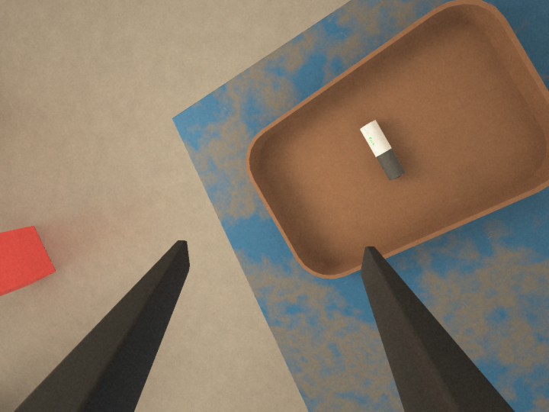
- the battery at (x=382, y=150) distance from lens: 32.0 centimeters
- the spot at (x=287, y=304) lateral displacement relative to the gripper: Right: 1.3 centimeters
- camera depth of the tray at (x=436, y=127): 31.7 centimeters
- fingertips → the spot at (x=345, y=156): 27.0 centimeters
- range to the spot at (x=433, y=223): 33.3 centimeters
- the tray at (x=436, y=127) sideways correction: Right: 16.5 centimeters
